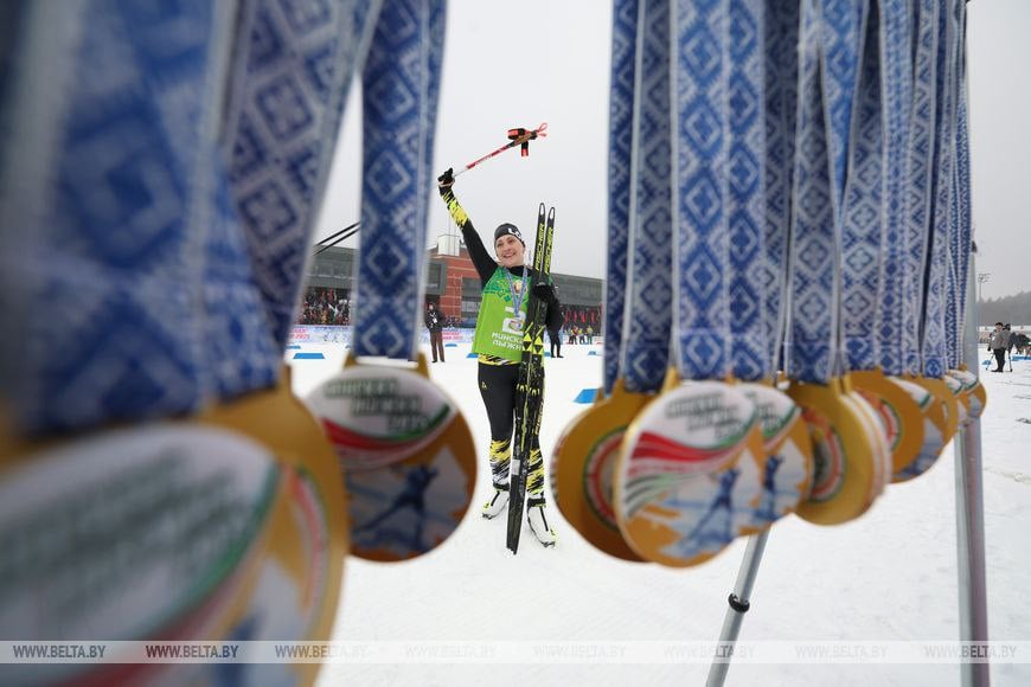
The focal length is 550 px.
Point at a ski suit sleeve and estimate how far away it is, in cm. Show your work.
Pixel: (469, 236)
Edge pixels: (443, 186), (490, 280)
Span in the image = sqrt((490 - 443)^2 + (280 - 186)^2) = 105 px
Real span: about 57.7 cm
Distance from the camera = focal length * real span / span in the image = 550 * 57.7 / 105 = 302.2 cm
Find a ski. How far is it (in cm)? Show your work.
Pixel: (530, 380)
Edge pixels: (511, 551), (542, 203)
Span in the image = sqrt((542 - 511)^2 + (551 - 203)^2) = 349 px
Real span: about 178.5 cm
Distance from the camera = focal length * real span / span in the image = 550 * 178.5 / 349 = 281.3 cm
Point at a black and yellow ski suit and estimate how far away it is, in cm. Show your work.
Pixel: (501, 366)
Edge pixels: (449, 186), (527, 503)
Span in the image = sqrt((527 - 449)^2 + (503 - 186)^2) = 326 px
Real span: about 174.1 cm
Distance from the camera = focal length * real span / span in the image = 550 * 174.1 / 326 = 293.7 cm
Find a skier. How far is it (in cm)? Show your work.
Pixel: (505, 351)
Edge pixels: (452, 169), (544, 543)
Span in the image = sqrt((544 - 452)^2 + (543 - 169)^2) = 385 px
Real span: about 204.4 cm
Distance from the camera = focal length * real span / span in the image = 550 * 204.4 / 385 = 292.0 cm
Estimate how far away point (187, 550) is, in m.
0.69
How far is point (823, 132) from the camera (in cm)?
111.1
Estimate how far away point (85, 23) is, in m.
0.66
